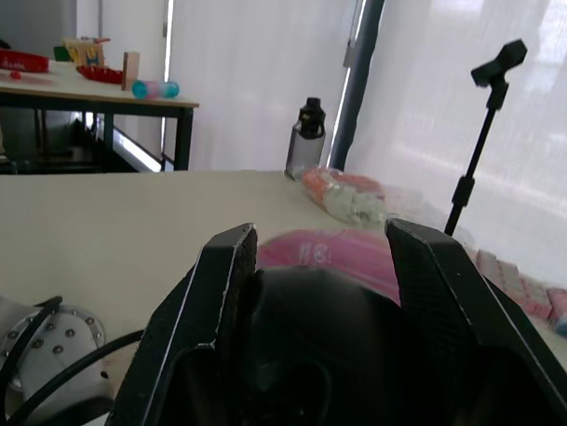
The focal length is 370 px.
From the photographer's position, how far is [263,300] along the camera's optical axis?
73 mm

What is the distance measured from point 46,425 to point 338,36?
3.925 ft

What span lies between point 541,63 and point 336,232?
0.727 meters

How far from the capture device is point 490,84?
58.6 centimetres

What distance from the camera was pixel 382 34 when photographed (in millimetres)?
1031

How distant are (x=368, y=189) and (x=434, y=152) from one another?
27.4 centimetres

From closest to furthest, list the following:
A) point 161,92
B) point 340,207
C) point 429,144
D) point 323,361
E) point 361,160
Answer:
1. point 323,361
2. point 340,207
3. point 429,144
4. point 361,160
5. point 161,92

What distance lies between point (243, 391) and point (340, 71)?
3.940ft

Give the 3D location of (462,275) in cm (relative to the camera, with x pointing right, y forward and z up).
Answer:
(3.3, 6.7, -1.2)

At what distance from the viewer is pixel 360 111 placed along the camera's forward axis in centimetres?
111.6

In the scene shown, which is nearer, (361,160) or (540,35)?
(540,35)

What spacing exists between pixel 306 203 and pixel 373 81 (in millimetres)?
496

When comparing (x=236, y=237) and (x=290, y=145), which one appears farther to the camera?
(x=290, y=145)

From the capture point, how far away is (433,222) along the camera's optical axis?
76.2 centimetres

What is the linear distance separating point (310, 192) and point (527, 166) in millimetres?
472

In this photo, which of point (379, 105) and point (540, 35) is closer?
point (540, 35)

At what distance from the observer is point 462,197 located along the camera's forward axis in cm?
62.4

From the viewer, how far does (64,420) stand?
199 mm

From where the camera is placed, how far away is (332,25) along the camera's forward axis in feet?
3.775

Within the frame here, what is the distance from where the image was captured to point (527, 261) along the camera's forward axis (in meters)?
0.782

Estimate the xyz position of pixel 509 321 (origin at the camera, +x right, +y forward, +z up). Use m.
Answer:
(0.038, 0.060, -0.018)

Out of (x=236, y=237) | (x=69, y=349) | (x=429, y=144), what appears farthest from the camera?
(x=429, y=144)

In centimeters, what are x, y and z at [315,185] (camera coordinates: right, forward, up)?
(6.9, 79.1, 6.1)
